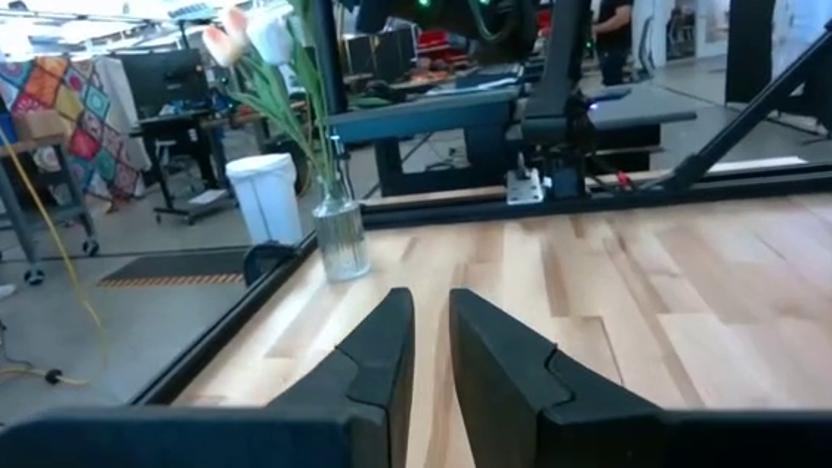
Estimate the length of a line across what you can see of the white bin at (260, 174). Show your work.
True size ≈ 36.7 cm
Opposite edges: (240, 203), (294, 197)
Apparent size = √((294 − 240)² + (203 − 197)²) = 54 px
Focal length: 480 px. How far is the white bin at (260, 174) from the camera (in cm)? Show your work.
Depth = focal length × true size / apparent size = 480 × 36.7 / 54 = 326.2 cm
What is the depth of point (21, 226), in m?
3.413
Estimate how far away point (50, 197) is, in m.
3.944
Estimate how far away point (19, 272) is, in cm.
365.7
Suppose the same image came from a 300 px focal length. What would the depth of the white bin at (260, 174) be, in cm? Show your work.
Depth = focal length × true size / apparent size = 300 × 36.7 / 54 = 203.9 cm
